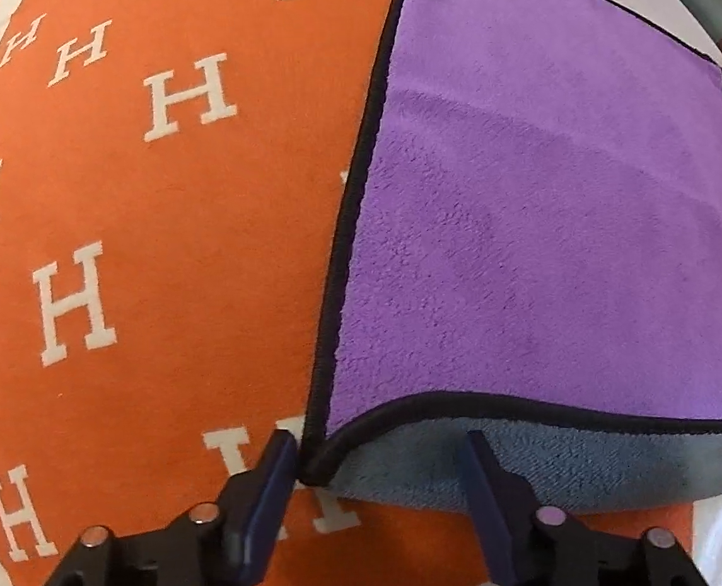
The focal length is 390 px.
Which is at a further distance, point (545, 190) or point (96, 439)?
point (545, 190)

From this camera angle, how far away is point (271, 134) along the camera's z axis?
149 millimetres

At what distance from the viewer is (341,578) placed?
11.6 cm

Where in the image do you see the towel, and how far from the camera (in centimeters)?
(552, 218), 14.4 centimeters

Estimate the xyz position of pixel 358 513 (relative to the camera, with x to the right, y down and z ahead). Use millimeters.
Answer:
(-1, 78, 122)

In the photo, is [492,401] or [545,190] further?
[545,190]

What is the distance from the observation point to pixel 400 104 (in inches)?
5.88

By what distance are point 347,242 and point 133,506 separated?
13.3cm

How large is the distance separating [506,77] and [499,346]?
0.424 feet

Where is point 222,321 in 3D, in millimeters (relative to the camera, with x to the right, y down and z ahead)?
(-50, 9, 133)

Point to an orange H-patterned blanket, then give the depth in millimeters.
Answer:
[123,218], 139 millimeters

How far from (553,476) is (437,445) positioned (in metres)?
0.049

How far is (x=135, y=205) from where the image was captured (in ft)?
0.462

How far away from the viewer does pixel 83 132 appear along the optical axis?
0.148m

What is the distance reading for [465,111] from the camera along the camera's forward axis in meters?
0.151

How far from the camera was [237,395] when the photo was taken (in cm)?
12.8

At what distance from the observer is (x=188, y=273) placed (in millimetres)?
136
